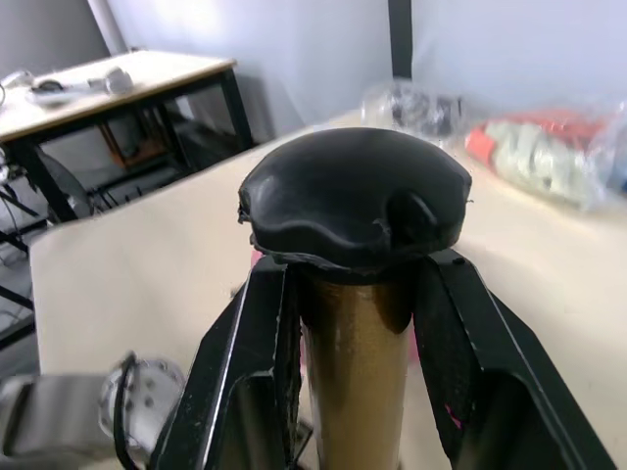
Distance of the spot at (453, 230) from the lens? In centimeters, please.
7.0
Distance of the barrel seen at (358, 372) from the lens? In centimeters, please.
9.1
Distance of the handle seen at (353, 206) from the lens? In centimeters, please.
6.5
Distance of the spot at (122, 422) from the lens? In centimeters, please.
24.1
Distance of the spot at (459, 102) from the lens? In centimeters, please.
66.1
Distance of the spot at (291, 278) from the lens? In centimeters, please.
7.8
